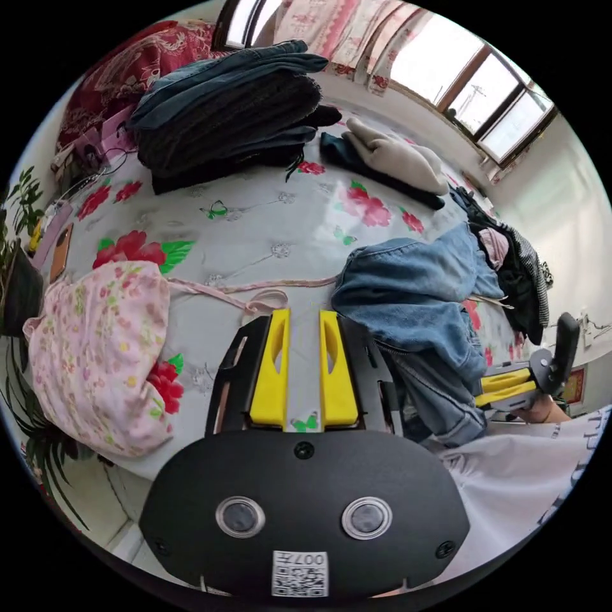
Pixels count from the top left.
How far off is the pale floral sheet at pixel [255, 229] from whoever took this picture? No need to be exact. 275 millimetres
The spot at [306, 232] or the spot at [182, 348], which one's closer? The spot at [182, 348]
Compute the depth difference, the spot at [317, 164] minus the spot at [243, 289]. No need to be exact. 141 millimetres
